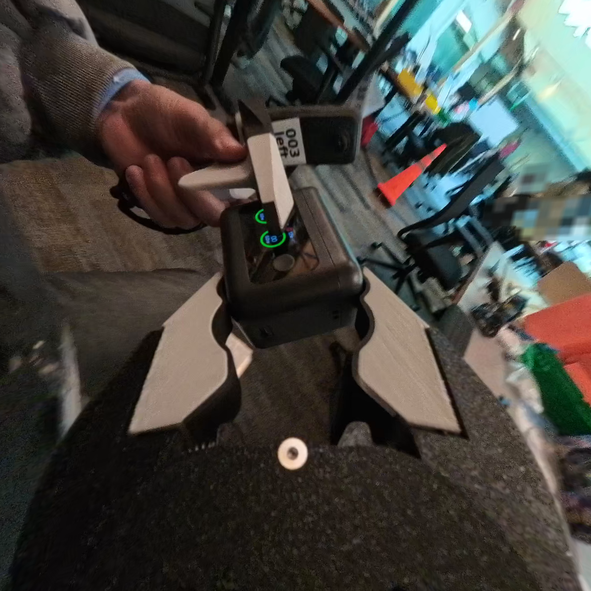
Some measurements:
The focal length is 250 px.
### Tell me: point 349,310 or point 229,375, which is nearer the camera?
Point 229,375

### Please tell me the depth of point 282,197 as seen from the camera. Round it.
About 12 centimeters

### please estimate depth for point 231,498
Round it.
About 5 centimeters

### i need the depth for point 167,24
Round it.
About 85 centimeters

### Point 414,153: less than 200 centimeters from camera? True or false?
False

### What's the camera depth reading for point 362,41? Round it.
About 171 centimeters

